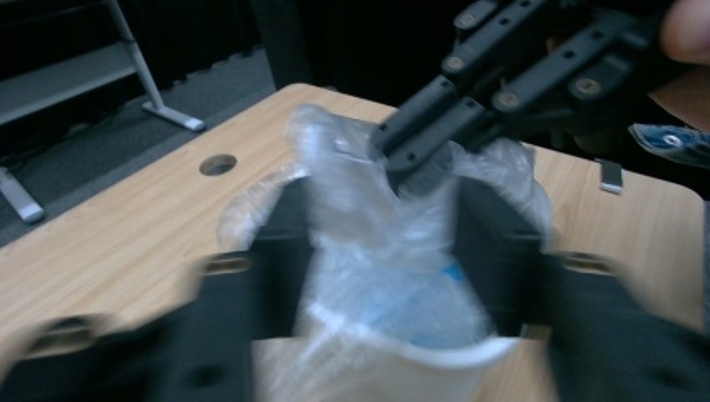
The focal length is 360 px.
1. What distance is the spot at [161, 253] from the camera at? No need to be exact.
15 inches
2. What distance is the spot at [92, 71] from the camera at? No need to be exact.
68 inches
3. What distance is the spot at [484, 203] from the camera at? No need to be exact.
3 inches
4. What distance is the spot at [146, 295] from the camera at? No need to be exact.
13 inches
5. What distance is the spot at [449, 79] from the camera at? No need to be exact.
6 inches
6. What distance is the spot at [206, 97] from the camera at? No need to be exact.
84 inches
